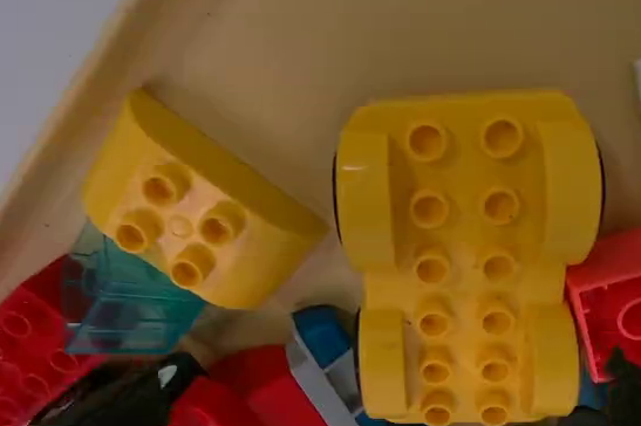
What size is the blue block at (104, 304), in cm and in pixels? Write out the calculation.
Physical size ~ 3.7 cm
Edges: (63, 278), (171, 348)
Apparent size = sqrt((171 - 63)**2 + (348 - 278)**2) = 129 px
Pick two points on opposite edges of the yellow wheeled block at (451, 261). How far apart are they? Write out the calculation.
Physical size ~ 5.3 cm
Edges: (358, 268), (586, 253)
Apparent size = sqrt((586 - 358)**2 + (268 - 253)**2) = 228 px
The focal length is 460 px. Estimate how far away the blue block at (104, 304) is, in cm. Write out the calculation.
Distance from the camera = focal length * physical size / apparent size = 460 * 3.7 / 129 = 13.2 cm
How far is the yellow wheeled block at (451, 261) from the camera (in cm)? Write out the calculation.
Distance from the camera = focal length * physical size / apparent size = 460 * 5.3 / 228 = 10.7 cm
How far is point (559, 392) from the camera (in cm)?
11.9
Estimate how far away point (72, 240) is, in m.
0.140
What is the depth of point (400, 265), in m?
0.113
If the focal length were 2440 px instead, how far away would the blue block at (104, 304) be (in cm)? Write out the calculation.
Distance from the camera = focal length * physical size / apparent size = 2440 * 3.7 / 129 = 70.0 cm
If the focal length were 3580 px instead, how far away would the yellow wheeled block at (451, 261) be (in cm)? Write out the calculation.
Distance from the camera = focal length * physical size / apparent size = 3580 * 5.3 / 228 = 83.2 cm
